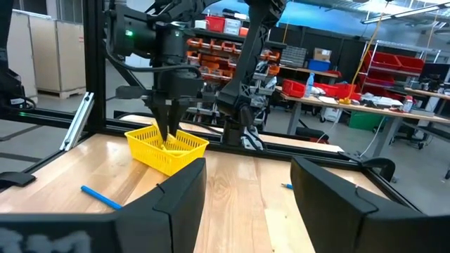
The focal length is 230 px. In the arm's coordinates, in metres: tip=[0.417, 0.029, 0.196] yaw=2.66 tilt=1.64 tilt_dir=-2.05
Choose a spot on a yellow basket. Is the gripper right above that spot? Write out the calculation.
Yellow basket: at (167, 161)
Where the gripper would land: below the image
Error right in the image ≈ -0.103 m
Error up in the image ≈ 0.304 m
Image right, in the arm's axes = (cos(yaw), sin(yaw)) = (cos(2.66), sin(2.66)) = (-0.886, 0.463)
Image up, in the arm's axes = (-sin(yaw), cos(yaw)) = (-0.463, -0.886)
Move = error right × image right + error up × image up = -0.103 × (-0.886, 0.463) + 0.304 × (-0.463, -0.886) = (-0.049, -0.317) m
Target = tip + move = (0.417, 0.029) + (-0.049, -0.317) = (0.368, -0.288) m
Length of the move = √((-0.049)² + (-0.317)²) = 0.321 m
Lined up (within 0.02 m)? 0.321 ≥ 0.02, so no
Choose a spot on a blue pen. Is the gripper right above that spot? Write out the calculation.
Blue pen: at (95, 195)
Where the gripper would land: below the image
Error right in the image ≈ -0.196 m
Error up in the image ≈ 0.217 m
Image right, in the arm's axes = (cos(yaw), sin(yaw)) = (cos(2.66), sin(2.66)) = (-0.886, 0.463)
Image up, in the arm's axes = (-sin(yaw), cos(yaw)) = (-0.463, -0.886)
Move = error right × image right + error up × image up = -0.196 × (-0.886, 0.463) + 0.217 × (-0.463, -0.886) = (0.073, -0.283) m
Target = tip + move = (0.417, 0.029) + (0.073, -0.283) = (0.490, -0.254) m
Length of the move = √(0.073² + (-0.283)²) = 0.292 m
Lined up (within 0.02 m)? 0.292 ≥ 0.02, so no
